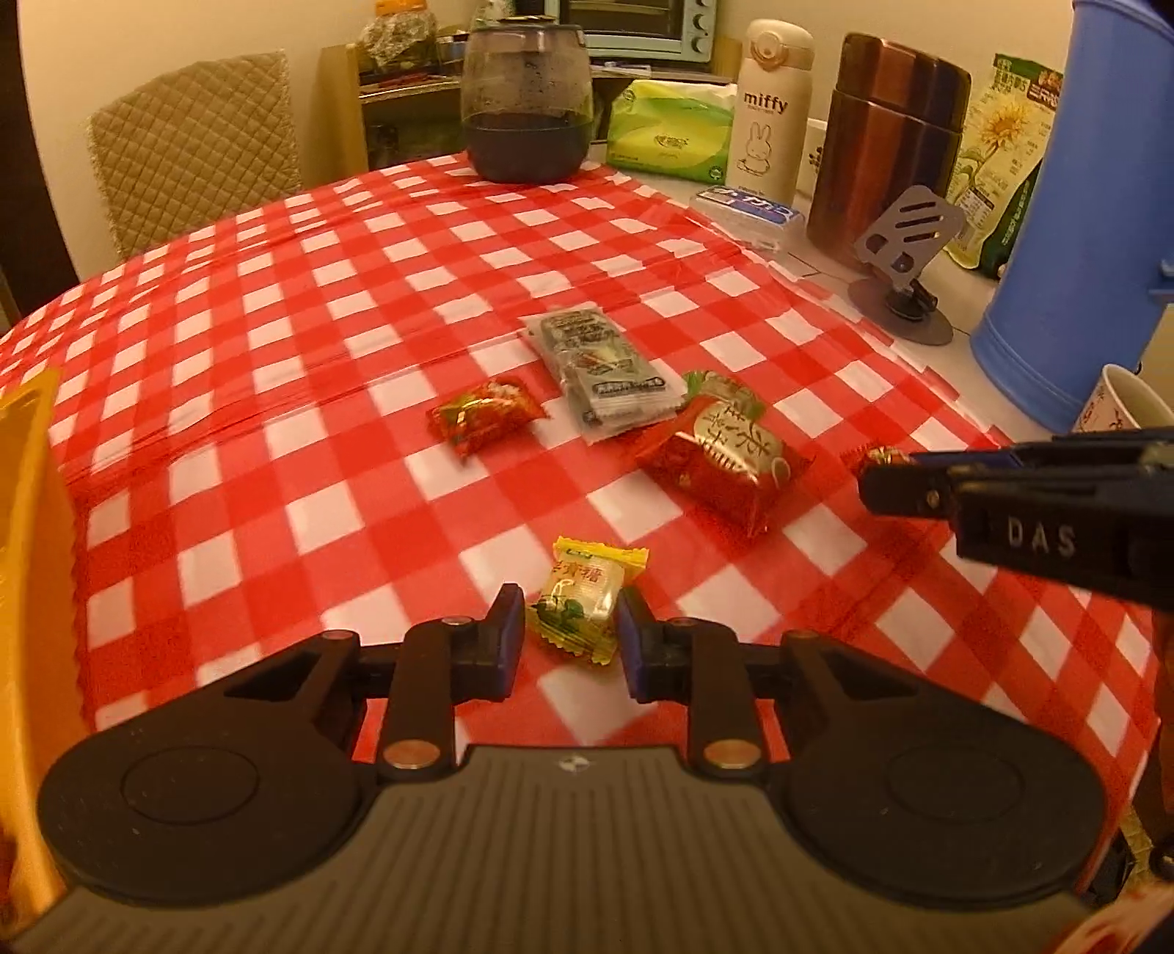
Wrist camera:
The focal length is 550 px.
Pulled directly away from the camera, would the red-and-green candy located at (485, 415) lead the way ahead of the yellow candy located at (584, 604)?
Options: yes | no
yes

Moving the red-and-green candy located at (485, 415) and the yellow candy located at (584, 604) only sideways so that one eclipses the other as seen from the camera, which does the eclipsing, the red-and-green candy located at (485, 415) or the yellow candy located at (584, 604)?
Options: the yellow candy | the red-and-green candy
the yellow candy

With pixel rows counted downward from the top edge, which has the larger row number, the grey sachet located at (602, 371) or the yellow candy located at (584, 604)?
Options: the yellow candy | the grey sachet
the yellow candy

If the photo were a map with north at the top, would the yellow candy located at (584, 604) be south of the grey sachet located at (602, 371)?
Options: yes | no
yes

